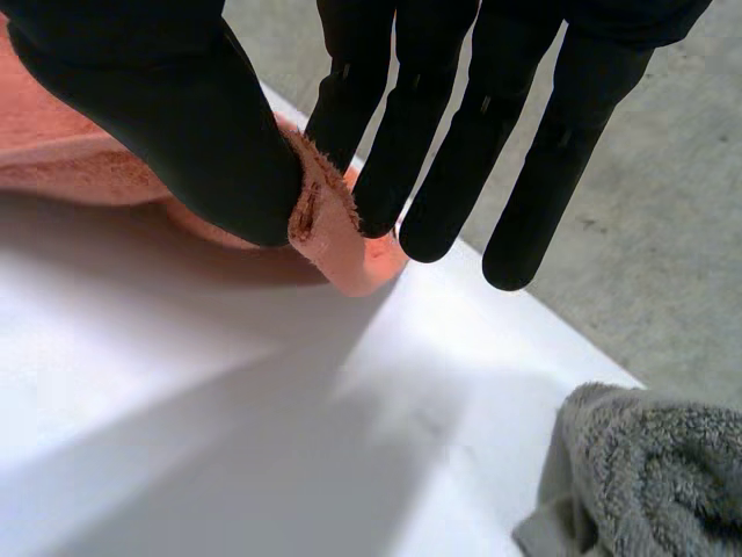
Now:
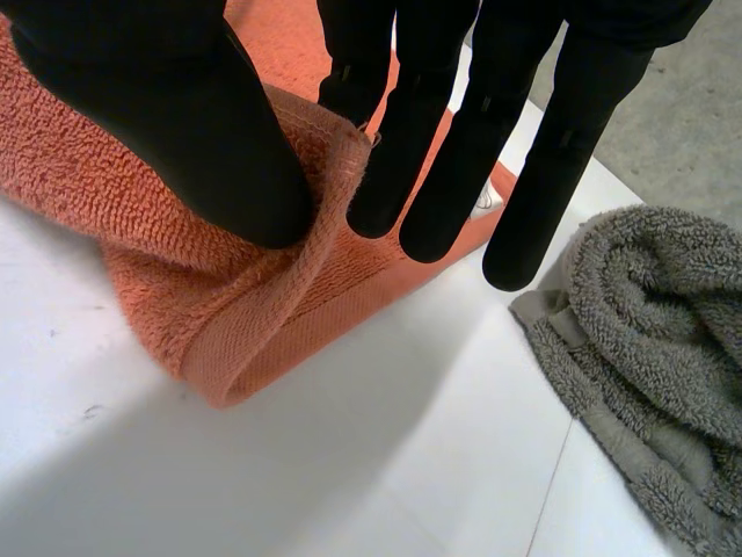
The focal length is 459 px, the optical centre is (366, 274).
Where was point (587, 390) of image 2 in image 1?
out of view
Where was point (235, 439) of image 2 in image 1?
out of view
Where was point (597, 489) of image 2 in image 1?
out of view
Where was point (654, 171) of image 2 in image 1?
[613, 325]
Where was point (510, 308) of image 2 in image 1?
[515, 535]
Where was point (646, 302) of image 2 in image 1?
[710, 541]
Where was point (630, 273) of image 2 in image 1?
[678, 495]
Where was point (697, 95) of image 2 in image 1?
[641, 253]
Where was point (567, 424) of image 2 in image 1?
out of view
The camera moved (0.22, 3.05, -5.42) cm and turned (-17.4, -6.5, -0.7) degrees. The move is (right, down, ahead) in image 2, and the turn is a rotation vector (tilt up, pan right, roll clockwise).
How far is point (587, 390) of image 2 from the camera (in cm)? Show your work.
Match in image 1: out of view, so can't triangulate
Estimated depth: about 22.4 cm
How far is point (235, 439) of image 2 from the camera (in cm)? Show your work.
Match in image 1: out of view, so can't triangulate
Estimated depth: about 14.2 cm
